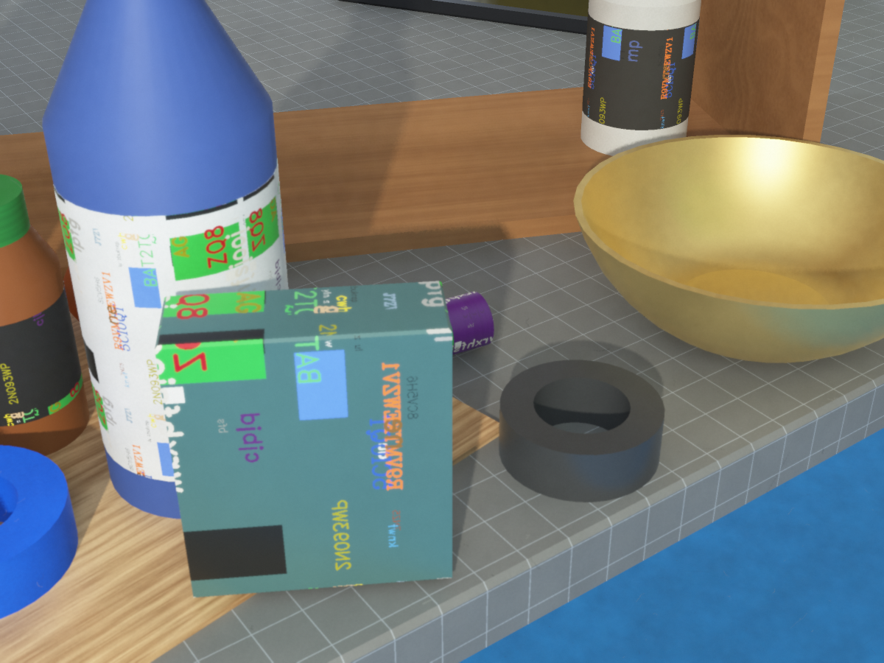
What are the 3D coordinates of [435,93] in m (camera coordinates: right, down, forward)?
(-0.004, -0.138, 0.691)

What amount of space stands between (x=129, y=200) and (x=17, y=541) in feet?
0.34

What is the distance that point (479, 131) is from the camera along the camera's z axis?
619mm

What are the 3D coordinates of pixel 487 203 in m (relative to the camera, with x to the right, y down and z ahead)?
(0.021, -0.059, 0.546)

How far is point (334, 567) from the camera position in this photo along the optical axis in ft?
1.12

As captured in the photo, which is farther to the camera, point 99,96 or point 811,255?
point 811,255

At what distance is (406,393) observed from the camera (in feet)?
1.02

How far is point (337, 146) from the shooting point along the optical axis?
1.979 feet

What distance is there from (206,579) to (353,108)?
36.5 centimetres

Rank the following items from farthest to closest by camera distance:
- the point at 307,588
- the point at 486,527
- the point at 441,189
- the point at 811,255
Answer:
the point at 441,189, the point at 811,255, the point at 486,527, the point at 307,588

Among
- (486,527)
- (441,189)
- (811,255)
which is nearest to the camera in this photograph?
(486,527)

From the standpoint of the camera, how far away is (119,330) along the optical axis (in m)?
0.34

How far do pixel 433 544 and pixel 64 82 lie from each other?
162 mm

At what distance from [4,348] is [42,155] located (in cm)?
24.9

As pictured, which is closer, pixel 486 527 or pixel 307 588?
pixel 307 588

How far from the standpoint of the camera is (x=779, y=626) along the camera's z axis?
60.27 inches

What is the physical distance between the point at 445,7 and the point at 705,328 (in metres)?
0.47

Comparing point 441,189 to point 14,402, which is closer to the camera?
point 14,402

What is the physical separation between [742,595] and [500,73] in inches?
41.78

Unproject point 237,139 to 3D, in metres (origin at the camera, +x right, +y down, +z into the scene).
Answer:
(-0.054, -0.051, 0.316)

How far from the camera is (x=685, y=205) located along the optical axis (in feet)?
1.68

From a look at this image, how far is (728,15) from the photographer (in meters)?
0.60

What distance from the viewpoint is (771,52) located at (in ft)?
1.84
